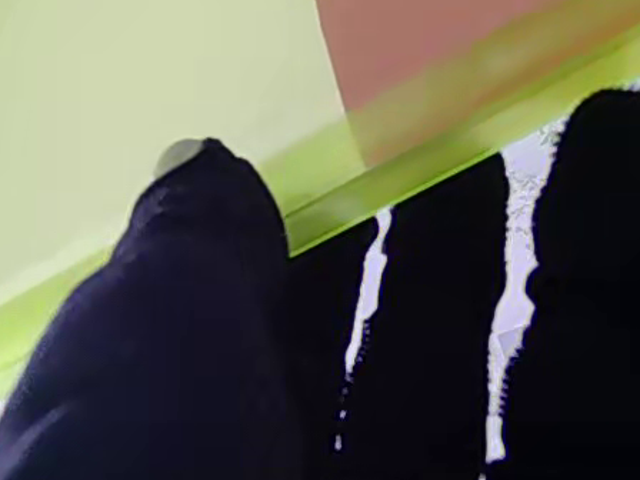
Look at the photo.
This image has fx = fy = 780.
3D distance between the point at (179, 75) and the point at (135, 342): 9.7 centimeters
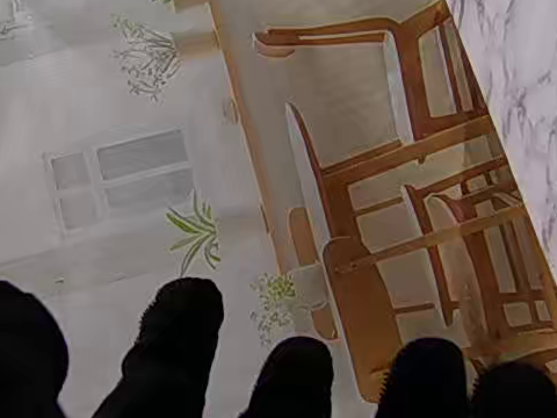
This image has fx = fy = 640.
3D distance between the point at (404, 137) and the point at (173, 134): 25.4 centimeters
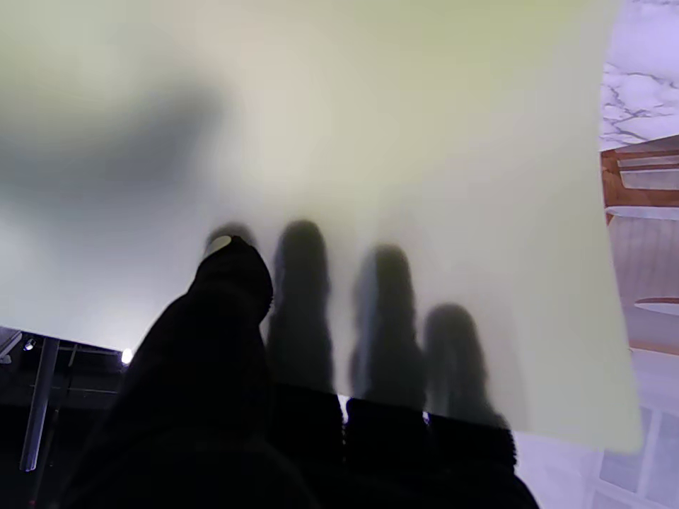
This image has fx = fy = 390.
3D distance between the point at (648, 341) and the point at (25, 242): 62.2 centimeters
